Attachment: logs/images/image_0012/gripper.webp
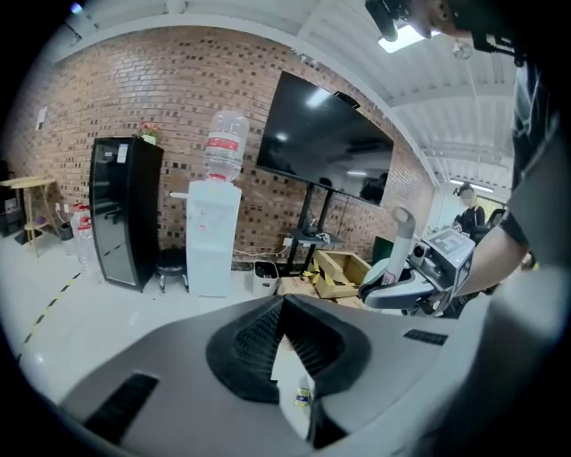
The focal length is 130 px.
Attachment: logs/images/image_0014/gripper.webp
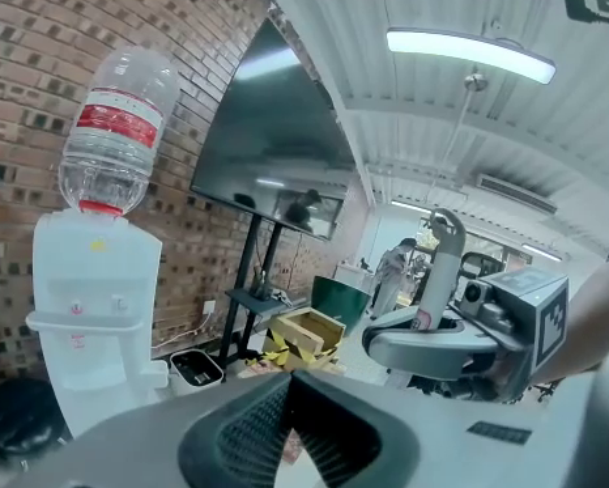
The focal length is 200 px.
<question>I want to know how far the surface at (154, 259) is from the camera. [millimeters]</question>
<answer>455 mm</answer>
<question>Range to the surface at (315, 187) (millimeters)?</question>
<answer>1216 mm</answer>
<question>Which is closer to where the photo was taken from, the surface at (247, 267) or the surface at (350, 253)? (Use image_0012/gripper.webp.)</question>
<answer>the surface at (350, 253)</answer>
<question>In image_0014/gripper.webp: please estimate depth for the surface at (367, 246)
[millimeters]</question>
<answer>5600 mm</answer>
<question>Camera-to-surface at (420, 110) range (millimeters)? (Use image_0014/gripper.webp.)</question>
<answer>2042 mm</answer>
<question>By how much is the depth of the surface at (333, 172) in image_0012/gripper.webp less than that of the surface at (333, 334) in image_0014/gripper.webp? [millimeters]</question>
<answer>200 mm</answer>
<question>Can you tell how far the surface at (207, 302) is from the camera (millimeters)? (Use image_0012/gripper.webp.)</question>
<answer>903 mm</answer>
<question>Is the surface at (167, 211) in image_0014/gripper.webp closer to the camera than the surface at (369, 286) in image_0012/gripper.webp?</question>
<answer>no</answer>
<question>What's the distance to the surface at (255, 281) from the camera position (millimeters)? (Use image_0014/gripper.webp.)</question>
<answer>997 mm</answer>
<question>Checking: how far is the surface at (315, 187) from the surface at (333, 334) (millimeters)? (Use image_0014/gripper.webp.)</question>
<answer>949 mm</answer>
